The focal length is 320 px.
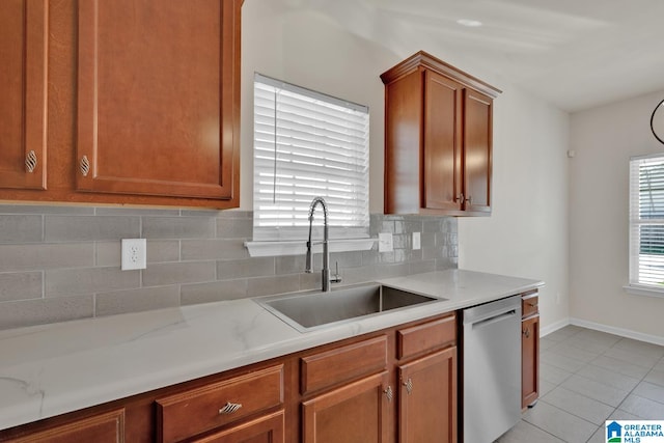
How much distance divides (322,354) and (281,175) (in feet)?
3.25

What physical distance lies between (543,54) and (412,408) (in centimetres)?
297

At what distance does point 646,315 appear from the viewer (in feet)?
11.5

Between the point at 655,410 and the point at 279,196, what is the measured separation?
292 centimetres

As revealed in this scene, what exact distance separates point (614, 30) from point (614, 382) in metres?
2.73

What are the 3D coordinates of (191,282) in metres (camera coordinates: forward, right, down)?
(1.47, -0.64, 0.28)

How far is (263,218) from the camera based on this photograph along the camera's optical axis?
1.71 meters

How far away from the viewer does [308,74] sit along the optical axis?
1.86 meters

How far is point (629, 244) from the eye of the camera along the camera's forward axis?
3607mm

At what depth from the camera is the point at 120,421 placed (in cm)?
80

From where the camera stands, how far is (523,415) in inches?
85.8

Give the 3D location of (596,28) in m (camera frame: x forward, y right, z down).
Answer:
(2.36, 1.94, -1.42)

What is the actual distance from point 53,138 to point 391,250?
1.81 m

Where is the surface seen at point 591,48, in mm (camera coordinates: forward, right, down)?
(2623, 2124, -1416)

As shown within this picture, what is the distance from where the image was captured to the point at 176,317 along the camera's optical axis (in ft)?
4.19

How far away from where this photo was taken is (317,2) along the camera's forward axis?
188 cm

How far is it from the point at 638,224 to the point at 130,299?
15.7ft

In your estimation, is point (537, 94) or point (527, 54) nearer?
point (527, 54)

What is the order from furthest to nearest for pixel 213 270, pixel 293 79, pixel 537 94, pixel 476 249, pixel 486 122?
1. pixel 537 94
2. pixel 476 249
3. pixel 486 122
4. pixel 293 79
5. pixel 213 270

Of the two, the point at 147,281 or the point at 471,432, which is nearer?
the point at 147,281

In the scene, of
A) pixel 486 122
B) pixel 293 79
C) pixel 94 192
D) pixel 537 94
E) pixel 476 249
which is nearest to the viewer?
pixel 94 192

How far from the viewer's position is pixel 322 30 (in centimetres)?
191
